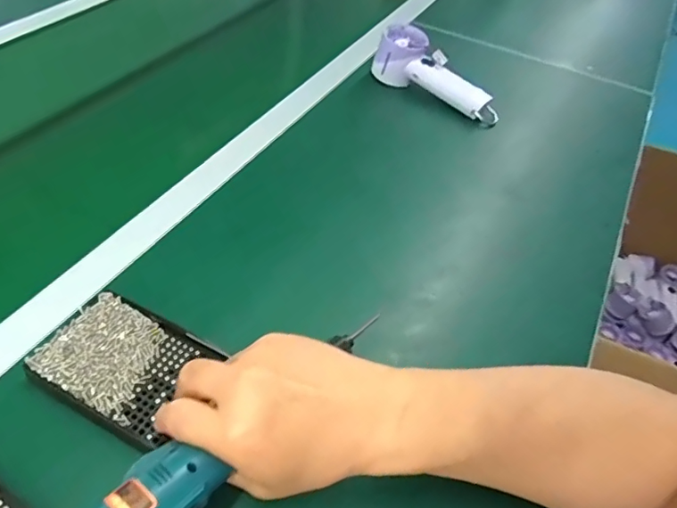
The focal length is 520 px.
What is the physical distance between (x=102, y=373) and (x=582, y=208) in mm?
525

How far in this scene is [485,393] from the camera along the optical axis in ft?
1.081

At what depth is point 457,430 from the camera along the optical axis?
300 millimetres

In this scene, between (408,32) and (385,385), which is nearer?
(385,385)

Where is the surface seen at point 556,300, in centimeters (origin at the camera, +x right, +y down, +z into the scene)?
(23.9, 5.2, 59.0)

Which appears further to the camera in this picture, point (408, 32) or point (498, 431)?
point (408, 32)

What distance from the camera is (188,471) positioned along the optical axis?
277mm

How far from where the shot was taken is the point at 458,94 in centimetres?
71.8

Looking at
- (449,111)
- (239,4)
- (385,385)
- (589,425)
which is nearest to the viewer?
(385,385)

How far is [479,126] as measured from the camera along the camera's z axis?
0.717 metres

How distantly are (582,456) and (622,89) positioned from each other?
0.697 metres

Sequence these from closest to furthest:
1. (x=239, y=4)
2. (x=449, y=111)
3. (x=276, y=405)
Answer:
(x=276, y=405) → (x=449, y=111) → (x=239, y=4)

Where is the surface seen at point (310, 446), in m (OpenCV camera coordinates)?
(-0.016, 0.105, 0.282)

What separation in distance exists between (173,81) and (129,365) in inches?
40.43

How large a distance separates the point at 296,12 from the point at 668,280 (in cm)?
127.6

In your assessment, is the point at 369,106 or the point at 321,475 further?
the point at 369,106

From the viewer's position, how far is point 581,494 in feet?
1.136

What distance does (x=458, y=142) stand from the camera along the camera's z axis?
708 mm

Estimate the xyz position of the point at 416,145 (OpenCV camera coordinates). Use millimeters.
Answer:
(102, -144, 705)

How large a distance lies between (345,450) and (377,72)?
59.7 centimetres

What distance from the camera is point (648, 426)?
35.9 cm

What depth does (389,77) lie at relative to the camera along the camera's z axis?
2.448 feet

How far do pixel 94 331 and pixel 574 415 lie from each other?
1.136ft
